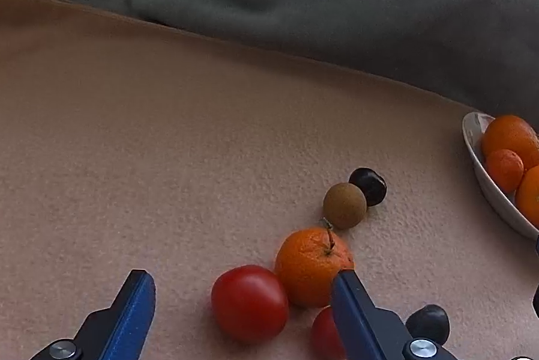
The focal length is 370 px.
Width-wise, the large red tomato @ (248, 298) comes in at 29 mm.
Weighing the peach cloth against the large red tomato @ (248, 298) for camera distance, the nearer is the large red tomato.
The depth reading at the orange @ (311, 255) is 156 mm.
